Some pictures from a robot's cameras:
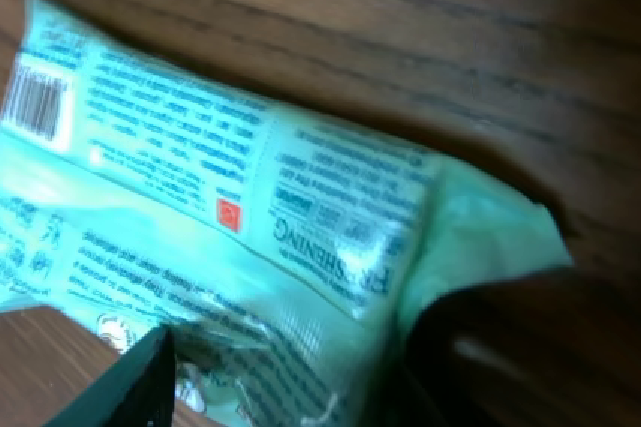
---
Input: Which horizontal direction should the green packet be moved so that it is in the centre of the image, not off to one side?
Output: right
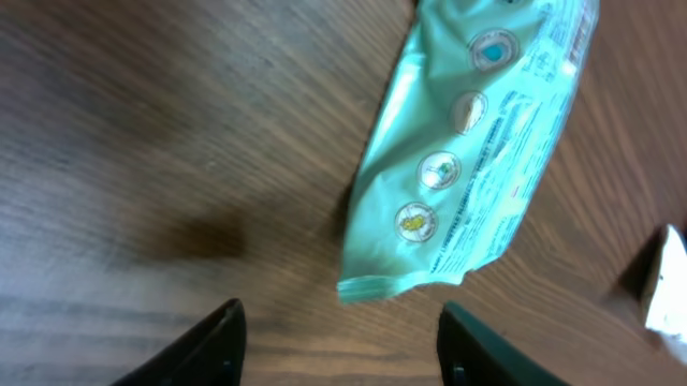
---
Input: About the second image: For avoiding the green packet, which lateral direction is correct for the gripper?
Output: left
